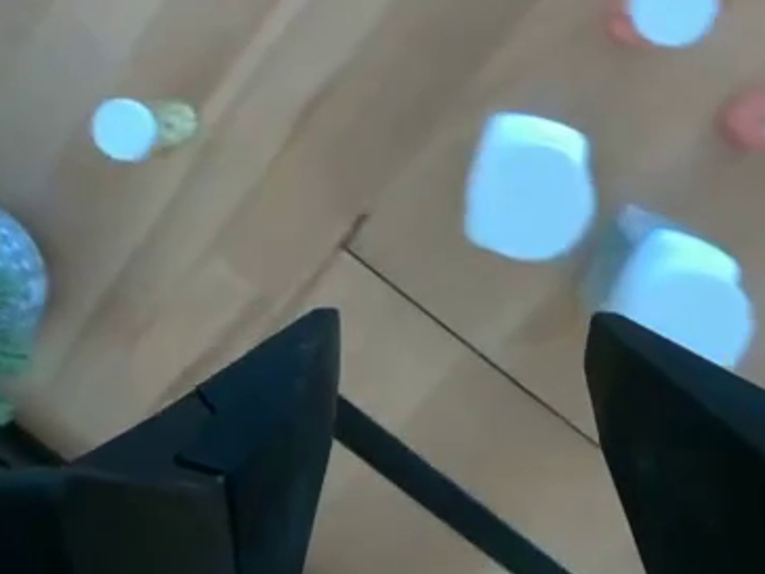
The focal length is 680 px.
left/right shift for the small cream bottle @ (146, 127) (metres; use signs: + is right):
-0.123
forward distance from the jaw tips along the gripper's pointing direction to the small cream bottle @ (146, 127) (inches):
7.8
